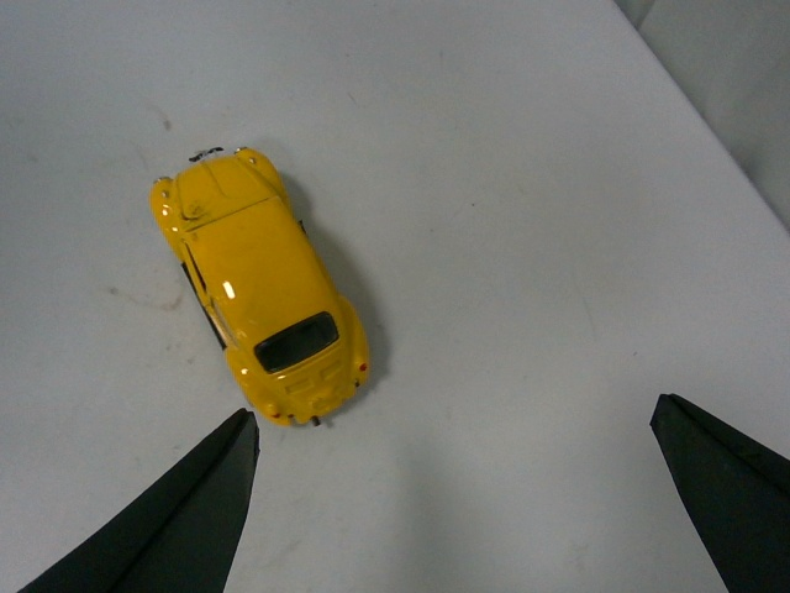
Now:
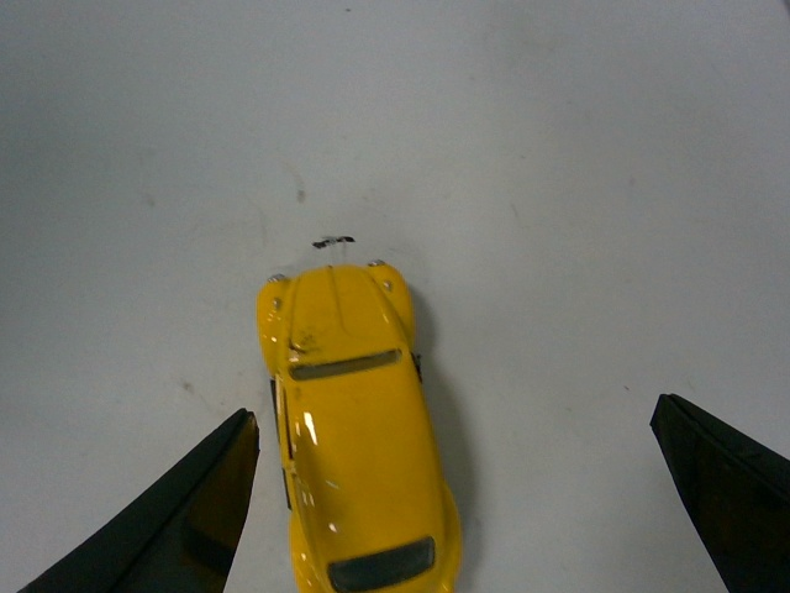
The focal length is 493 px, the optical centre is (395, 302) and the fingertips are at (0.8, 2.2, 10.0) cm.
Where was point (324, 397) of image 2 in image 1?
[215, 233]
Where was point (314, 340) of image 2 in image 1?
[202, 209]
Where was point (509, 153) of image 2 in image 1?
[335, 54]
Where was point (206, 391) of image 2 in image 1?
[130, 290]
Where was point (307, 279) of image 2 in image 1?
[186, 172]
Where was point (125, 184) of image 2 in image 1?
[6, 150]
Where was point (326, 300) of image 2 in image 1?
[204, 180]
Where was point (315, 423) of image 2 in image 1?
[214, 252]
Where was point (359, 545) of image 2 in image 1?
[273, 326]
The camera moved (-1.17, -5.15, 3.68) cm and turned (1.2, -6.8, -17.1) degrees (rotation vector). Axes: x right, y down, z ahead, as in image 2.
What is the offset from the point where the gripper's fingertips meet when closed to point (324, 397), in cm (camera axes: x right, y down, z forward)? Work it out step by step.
Same point in image 1: (215, 233)
Lens distortion: small
Without the rotation = (215, 233) rotated by (-1.2, 6.8, 17.1) degrees = (304, 206)
Parallax in y = 206 - 397 = -191 px
Pixels from centre = 206 - 302 = -96 px
Depth = (focal length * move down - pixels from centre * move ahead) / parallax = (493 * (-5.15) - (-96) * 3.68) / (-191) = (-2538.95 - (-353.28)) / (-191) = -2185.67 / (-191) = 11.4 cm
Right of the camera = (x - centre x) * depth / focal length = (324 - 395) * 11.4 / 493 = -1.6 cm
Down from the camera = (y - centre y) * depth / focal length = (397 - 302) * 11.4 / 493 = 2.2 cm
From the fingertips = (right, down, depth) - fingertips = (-1.6, 2.2, 11.4) - (0.8, 2.2, 10.0) = (-2.4, 0.0, 1.4) cm
Between the fingers? maybe
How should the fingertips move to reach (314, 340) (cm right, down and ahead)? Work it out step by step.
Same point in image 1: (202, 209)
Lens distortion: small
Without the rotation = (202, 209) rotated by (-1.2, 6.8, 17.1) degrees = (299, 180)
Parallax in y = 180 - 340 = -160 px
Pixels from centre = 180 - 302 = -122 px
Depth = (focal length * move down - pixels from centre * move ahead) / parallax = (493 * (-5.15) - (-122) * 3.68) / (-160) = (-2538.95 - (-448.96)) / (-160) = -2089.99 / (-160) = 13.1 cm
Right of the camera = (x - centre x) * depth / focal length = (314 - 395) * 13.1 / 493 = -2.2 cm
Down from the camera = (y - centre y) * depth / focal length = (340 - 302) * 13.1 / 493 = 1.0 cm
From the fingertips = (right, down, depth) - fingertips = (-2.2, 1.0, 13.1) - (0.8, 2.2, 10.0) = (-3.0, -1.2, 3.1) cm
Between the fingers? no
